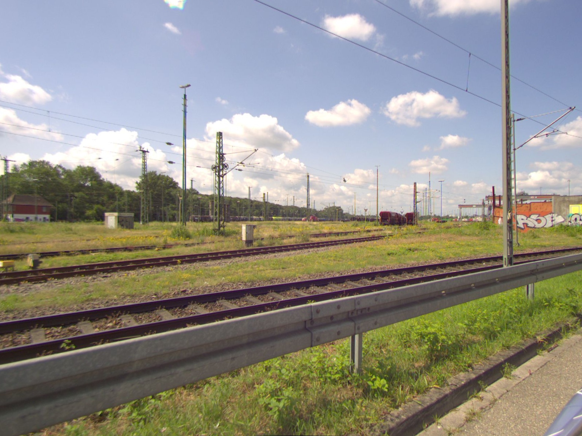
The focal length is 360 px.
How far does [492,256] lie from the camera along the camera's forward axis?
14669 mm

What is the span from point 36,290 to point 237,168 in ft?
81.2

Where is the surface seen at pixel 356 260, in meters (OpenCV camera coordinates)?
(2.51, 1.57, 13.80)

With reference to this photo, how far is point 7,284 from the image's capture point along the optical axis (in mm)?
9619

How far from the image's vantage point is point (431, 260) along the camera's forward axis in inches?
553

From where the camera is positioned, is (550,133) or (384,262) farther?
(550,133)

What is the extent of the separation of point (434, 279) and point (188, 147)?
23.4 metres

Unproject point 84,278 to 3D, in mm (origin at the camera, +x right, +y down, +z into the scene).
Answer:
(-6018, 1714, 10703)

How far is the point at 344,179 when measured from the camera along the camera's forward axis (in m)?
41.8

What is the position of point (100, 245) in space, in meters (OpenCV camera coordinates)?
(-11.29, 1.59, 21.64)

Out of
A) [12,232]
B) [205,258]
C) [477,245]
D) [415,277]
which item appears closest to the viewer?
[415,277]

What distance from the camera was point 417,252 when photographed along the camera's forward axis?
54.2ft

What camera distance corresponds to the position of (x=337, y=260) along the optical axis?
14.0 meters

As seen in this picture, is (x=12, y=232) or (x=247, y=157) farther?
(x=12, y=232)

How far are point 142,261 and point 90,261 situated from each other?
7.14 feet

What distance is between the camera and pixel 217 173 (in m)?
31.4

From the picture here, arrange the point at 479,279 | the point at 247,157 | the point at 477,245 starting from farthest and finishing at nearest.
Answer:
the point at 247,157
the point at 477,245
the point at 479,279

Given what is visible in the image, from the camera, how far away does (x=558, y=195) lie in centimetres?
3750

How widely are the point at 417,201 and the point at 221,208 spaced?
51.5 m

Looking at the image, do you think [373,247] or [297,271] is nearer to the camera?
[297,271]

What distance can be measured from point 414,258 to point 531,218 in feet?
111

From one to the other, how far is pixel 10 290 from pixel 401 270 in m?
10.7

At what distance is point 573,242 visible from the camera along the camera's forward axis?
76.6 feet
